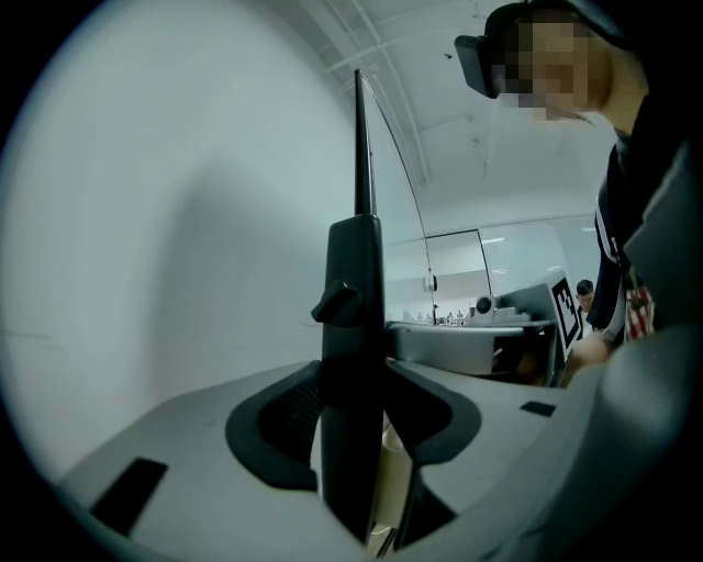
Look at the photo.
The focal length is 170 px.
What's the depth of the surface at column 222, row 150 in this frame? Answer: 28.5 centimeters
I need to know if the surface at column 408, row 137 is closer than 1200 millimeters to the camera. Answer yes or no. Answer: no
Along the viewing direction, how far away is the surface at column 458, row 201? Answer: 204.0 centimeters
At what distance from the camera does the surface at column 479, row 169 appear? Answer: 180.9 centimeters
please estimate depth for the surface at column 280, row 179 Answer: 44.8 centimeters
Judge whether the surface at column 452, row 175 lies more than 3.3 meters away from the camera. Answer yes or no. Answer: no
